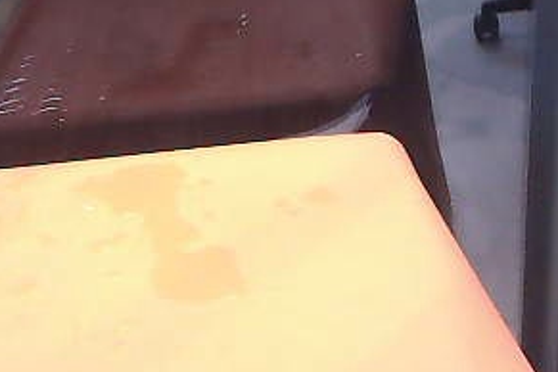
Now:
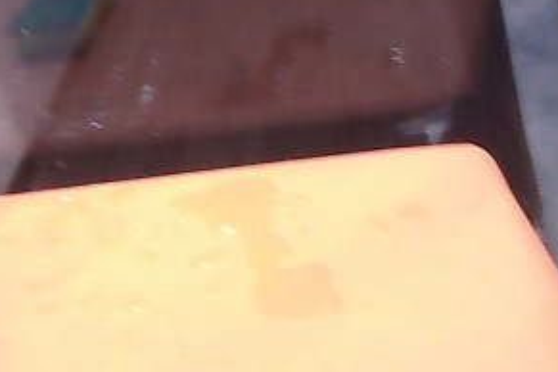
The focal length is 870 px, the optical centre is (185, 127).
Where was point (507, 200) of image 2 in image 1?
[414, 184]
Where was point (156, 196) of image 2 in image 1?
[58, 181]
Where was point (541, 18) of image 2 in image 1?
[457, 40]
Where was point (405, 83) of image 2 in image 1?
[320, 74]
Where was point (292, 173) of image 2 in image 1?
[201, 159]
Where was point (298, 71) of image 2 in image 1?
[212, 62]
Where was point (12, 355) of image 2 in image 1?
out of view
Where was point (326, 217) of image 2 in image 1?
[234, 202]
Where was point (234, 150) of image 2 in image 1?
[144, 138]
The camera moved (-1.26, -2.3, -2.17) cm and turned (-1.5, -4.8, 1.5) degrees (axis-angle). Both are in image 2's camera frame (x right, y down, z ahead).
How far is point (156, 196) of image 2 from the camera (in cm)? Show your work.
Same point in image 1: (58, 181)
Lens distortion: small
Corrected for the turn = (58, 181) rotated by (1.5, 4.8, -1.5) degrees = (133, 160)
Shift in y = 160 - 196 = -36 px
Pixels from centre = 160 - 127 = 33 px
Depth = (focal length × move down - pixels from centre × move ahead) / shift = (870 × (-2.3) - 33 × (-2.17)) / (-36) = (-2001 - (-71.61)) / (-36) = -1929.39 / (-36) = 53.6 cm
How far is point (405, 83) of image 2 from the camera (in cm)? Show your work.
Same point in image 1: (320, 74)
Lens distortion: small
Corrected for the turn = (320, 74) rotated by (1.5, 4.8, -1.5) degrees = (394, 45)
Shift in y = 45 - 83 = -38 px
Pixels from centre = 45 - 127 = -82 px
Depth = (focal length × move down - pixels from centre × move ahead) / shift = (870 × (-2.3) - (-82) × (-2.17)) / (-38) = (-2001 - 177.94) / (-38) = -2178.94 / (-38) = 57.3 cm
